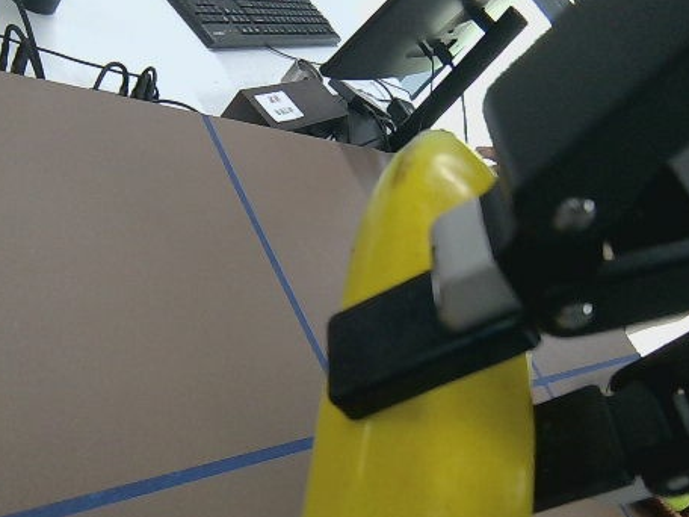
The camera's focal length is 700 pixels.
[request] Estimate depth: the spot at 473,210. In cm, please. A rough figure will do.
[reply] 13
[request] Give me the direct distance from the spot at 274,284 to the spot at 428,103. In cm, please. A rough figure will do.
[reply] 63
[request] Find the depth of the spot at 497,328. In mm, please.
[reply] 133
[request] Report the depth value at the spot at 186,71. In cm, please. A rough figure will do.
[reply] 104
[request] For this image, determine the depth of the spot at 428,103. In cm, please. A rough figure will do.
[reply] 121
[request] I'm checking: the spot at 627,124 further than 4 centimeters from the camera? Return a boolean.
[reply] true
